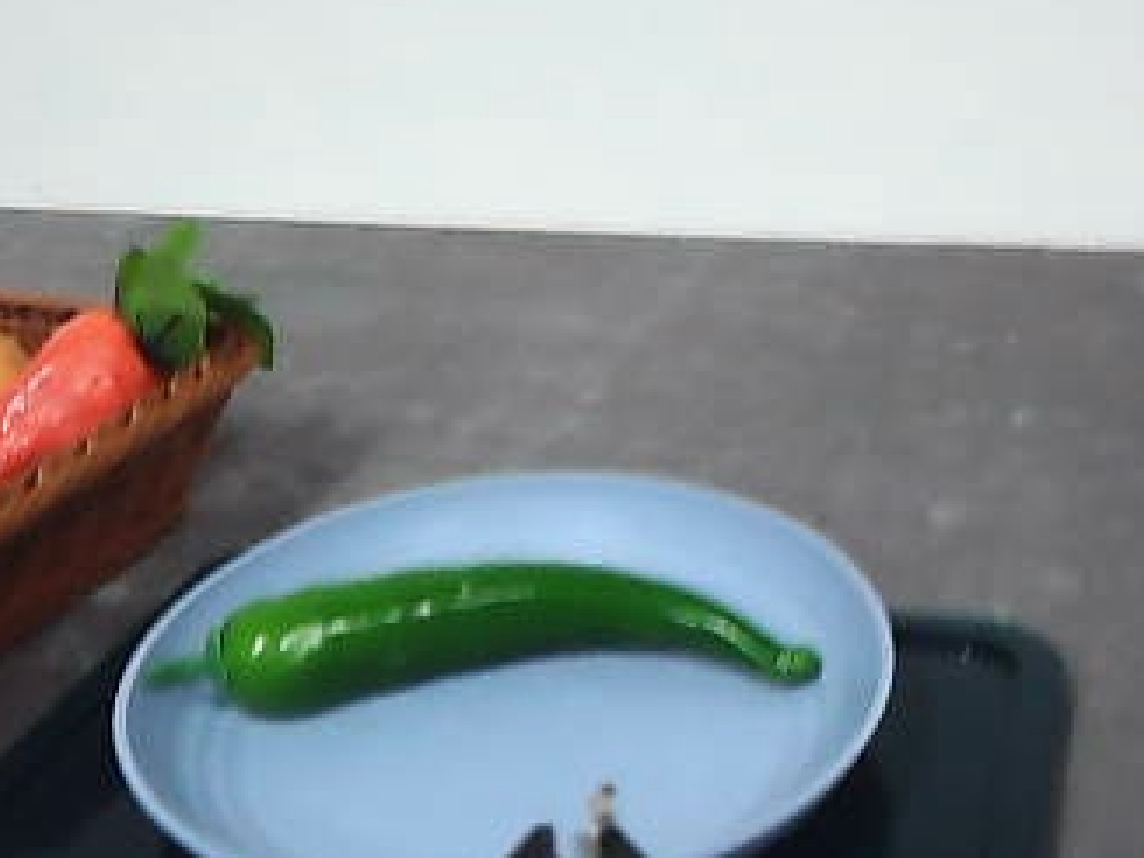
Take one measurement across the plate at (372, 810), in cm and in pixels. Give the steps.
Physical span ~ 19.6 cm
Edge pixels: (116, 759), (885, 627)
Span in the image = sqrt((885 - 116)**2 + (759 - 627)**2) = 780 px
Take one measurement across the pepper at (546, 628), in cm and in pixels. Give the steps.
Physical span ~ 14.5 cm
Edge pixels: (206, 650), (744, 616)
Span in the image = sqrt((744 - 206)**2 + (650 - 616)**2) = 539 px
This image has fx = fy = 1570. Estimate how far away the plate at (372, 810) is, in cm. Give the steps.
Distance from the camera = focal length * physical span / span in the image = 1570 * 19.6 / 780 = 39.5 cm
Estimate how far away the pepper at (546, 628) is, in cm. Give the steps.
Distance from the camera = focal length * physical span / span in the image = 1570 * 14.5 / 539 = 42.2 cm
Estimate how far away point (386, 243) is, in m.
0.825
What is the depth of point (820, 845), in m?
0.377
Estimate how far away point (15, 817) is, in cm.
40.6
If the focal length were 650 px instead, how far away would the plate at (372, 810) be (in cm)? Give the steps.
Distance from the camera = focal length * physical span / span in the image = 650 * 19.6 / 780 = 16.3 cm
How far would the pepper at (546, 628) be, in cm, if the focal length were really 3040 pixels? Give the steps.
Distance from the camera = focal length * physical span / span in the image = 3040 * 14.5 / 539 = 81.8 cm
